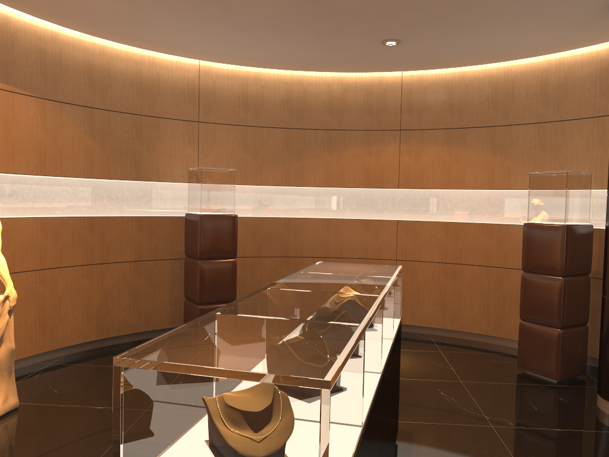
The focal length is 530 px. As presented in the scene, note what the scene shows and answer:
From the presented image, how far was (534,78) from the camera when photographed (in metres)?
5.93

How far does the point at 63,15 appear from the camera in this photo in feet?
15.9

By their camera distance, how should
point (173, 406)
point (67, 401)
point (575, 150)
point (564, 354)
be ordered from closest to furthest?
1. point (173, 406)
2. point (67, 401)
3. point (564, 354)
4. point (575, 150)

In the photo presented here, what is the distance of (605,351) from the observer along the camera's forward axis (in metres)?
4.29

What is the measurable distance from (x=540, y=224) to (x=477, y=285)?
1518mm

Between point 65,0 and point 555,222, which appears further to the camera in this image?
point 555,222

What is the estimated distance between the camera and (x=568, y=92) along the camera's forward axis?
5666mm

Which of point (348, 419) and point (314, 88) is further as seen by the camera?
point (314, 88)

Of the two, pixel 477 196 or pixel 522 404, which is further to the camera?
pixel 477 196

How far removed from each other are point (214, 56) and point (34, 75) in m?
1.94

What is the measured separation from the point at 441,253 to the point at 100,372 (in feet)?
13.5

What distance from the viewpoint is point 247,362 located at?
4.59 ft

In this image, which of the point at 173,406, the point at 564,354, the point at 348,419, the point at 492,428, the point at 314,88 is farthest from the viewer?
the point at 314,88

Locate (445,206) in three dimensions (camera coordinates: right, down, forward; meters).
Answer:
(1.75, -0.27, 6.57)

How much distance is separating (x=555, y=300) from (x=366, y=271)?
2544 mm

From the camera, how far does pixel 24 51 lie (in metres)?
4.91

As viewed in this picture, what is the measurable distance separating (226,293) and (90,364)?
153cm

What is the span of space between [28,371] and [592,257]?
18.8ft

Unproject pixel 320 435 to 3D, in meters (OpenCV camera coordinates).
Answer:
(0.04, 0.50, 1.29)

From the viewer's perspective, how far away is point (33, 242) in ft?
16.7

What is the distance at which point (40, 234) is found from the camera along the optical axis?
16.9 ft

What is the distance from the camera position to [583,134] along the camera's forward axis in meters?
5.56

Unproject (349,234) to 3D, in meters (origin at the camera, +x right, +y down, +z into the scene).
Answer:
(0.60, 0.08, 6.90)
